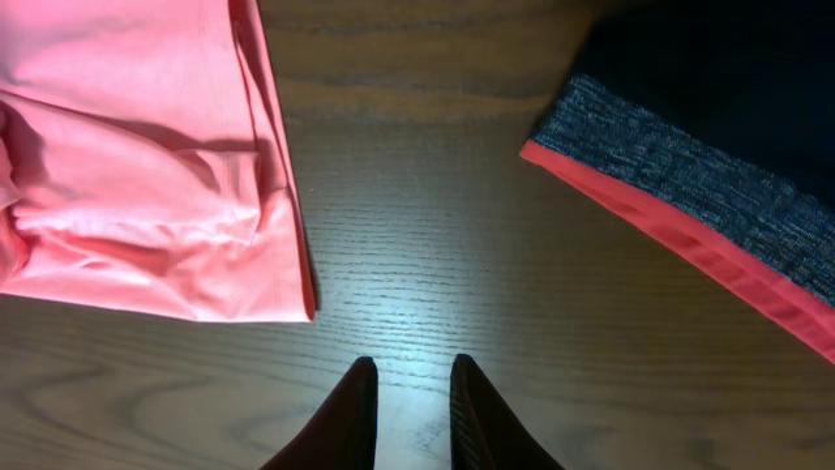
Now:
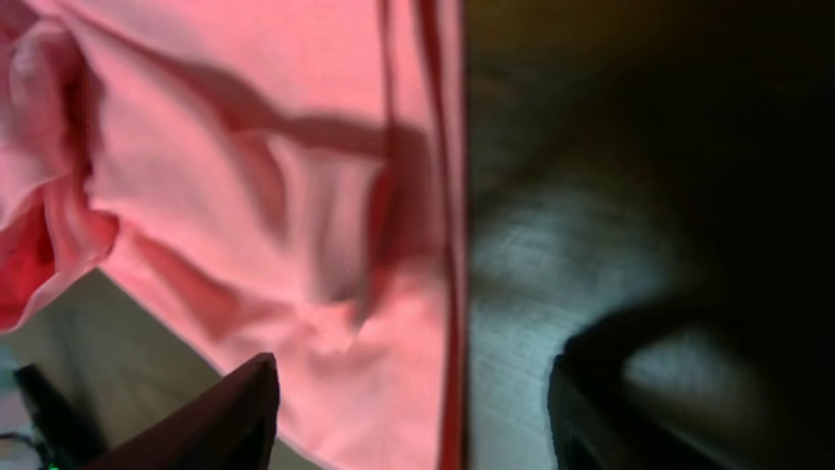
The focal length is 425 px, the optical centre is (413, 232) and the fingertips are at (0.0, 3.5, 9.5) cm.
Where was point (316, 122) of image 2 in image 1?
[219, 141]
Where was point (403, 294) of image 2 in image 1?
[272, 211]
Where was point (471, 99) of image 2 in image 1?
[286, 125]
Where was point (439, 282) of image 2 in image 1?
[286, 201]
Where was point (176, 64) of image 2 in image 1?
[119, 122]
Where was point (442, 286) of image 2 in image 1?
[288, 202]
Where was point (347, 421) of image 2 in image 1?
[253, 287]
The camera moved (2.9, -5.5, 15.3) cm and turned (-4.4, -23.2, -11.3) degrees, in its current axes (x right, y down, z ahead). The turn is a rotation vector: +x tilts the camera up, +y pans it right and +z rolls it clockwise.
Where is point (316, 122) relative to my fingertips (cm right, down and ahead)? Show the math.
Same point in image 1: (219, 141)
Lens distortion: small
Corrected for the turn = (219, 141) rotated by (4.4, 23.2, 11.3) degrees = (423, 97)
Disparity in x = 423 - 316 = 107 px
Pixels from centre = 423 - 413 = 10 px
Depth = (focal length * move right - pixels from centre * move ahead) / disparity = (425 * 2.9 - 10 * 15.3) / 107 = (1232.5 - 153) / 107 = 1079.5 / 107 = 10.1 cm
Right of the camera = (x - centre x) * depth / focal length = (316 - 413) * 10.1 / 425 = -2.3 cm
Down from the camera = (y - centre y) * depth / focal length = (122 - 232) * 10.1 / 425 = -2.6 cm
Offset = (right, down, depth) - fingertips = (-2.3, -2.6, 10.1) - (0.0, 3.5, 9.5) = (-2.3, -6.1, 0.6) cm
If I closed now, would that point be between the fingertips? no
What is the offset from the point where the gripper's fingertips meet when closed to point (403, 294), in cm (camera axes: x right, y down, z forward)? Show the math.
Same point in image 1: (272, 211)
Lens distortion: small
Corrected for the turn = (272, 211) rotated by (4.4, 23.2, 11.3) degrees = (457, 170)
Disparity in y = 170 - 294 = -124 px
Pixels from centre = 170 - 232 = -62 px
Depth = (focal length * move down - pixels from centre * move ahead) / disparity = (425 * (-5.5) - (-62) * 15.3) / (-124) = (-2337.5 - (-948.6)) / (-124) = -1388.9 / (-124) = 11.2 cm
Right of the camera = (x - centre x) * depth / focal length = (403 - 413) * 11.2 / 425 = -0.3 cm
Down from the camera = (y - centre y) * depth / focal length = (294 - 232) * 11.2 / 425 = 1.6 cm
Offset = (right, down, depth) - fingertips = (-0.3, 1.6, 11.2) - (0.0, 3.5, 9.5) = (-0.3, -1.9, 1.7) cm
If I closed now, would that point be between the fingertips? no
